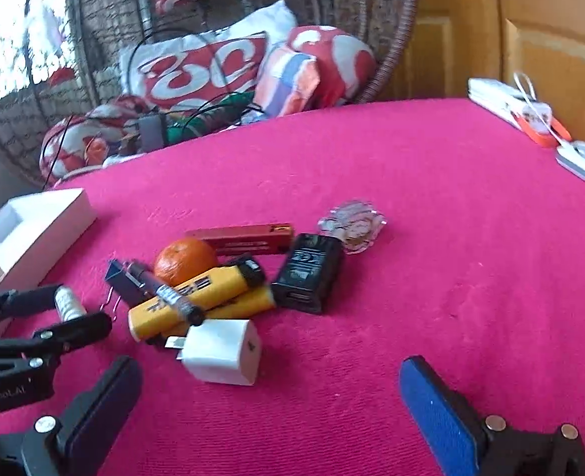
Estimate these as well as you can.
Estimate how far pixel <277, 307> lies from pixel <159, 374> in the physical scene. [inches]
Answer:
Approx. 3.1 inches.
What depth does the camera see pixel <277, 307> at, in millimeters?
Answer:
Approx. 172 millimeters.
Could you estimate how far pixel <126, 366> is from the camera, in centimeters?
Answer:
Approx. 8.8 centimeters.
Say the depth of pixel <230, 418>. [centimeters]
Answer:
Approx. 12.3 centimeters.
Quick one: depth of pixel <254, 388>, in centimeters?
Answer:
Approx. 13.4 centimeters.
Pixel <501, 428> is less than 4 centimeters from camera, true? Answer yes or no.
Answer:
No.
